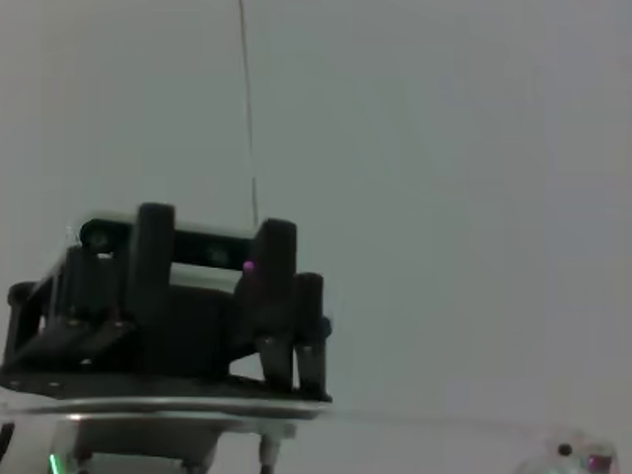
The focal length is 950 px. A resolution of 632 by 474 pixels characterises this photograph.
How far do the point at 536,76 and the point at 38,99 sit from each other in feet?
1.249

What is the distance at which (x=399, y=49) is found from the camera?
0.743 metres

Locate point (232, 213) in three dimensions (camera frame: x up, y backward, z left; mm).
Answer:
(18, -733, 64)

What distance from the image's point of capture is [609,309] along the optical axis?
775 mm

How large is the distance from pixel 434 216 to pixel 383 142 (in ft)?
0.231

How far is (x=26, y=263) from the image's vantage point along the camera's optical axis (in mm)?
712

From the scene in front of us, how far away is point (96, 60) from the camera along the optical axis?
0.715 metres

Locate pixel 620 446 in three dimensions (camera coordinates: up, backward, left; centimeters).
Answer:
(-16.8, -78.4, -24.2)

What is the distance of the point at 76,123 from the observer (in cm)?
71.4

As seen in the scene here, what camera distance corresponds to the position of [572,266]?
77.0cm

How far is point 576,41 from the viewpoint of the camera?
753mm

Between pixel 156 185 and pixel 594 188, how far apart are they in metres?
0.341

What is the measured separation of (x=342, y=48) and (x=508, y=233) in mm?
195

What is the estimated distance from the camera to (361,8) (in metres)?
0.738

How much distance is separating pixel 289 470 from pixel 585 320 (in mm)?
263

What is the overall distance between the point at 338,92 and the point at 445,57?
0.283 feet

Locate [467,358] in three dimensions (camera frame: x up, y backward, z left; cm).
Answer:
(-9.6, -76.6, -12.0)

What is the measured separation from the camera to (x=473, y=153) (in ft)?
2.473
